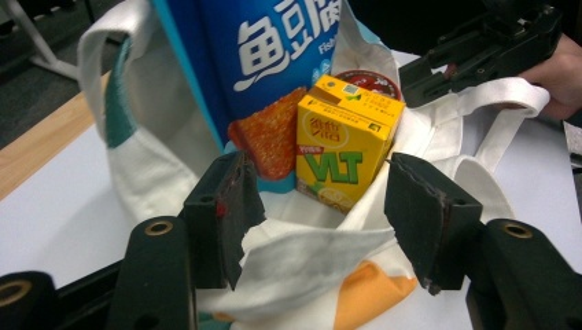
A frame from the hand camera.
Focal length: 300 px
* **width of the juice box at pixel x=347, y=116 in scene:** 6.4 centimetres
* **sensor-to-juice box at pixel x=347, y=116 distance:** 19.5 centimetres
